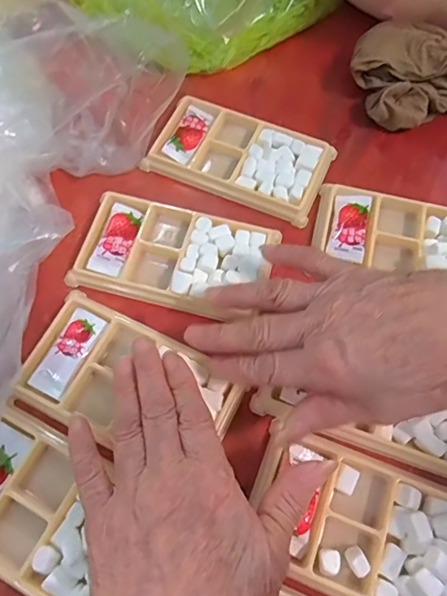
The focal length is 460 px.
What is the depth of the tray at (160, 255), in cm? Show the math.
Edges: (68, 271), (249, 314)
Real size ≈ 13.1 cm
Apparent size = √((249 − 68)² + (314 − 271)²) = 186 px
Depth = focal length × real size / apparent size = 460 × 13.1 / 186 = 32.4 cm
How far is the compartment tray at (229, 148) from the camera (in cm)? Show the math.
Edges: (161, 130), (319, 189)
Real size ≈ 13.3 cm
Apparent size = √((319 − 161)² + (189 − 130)²) = 169 px
Depth = focal length × real size / apparent size = 460 × 13.3 / 169 = 36.2 cm
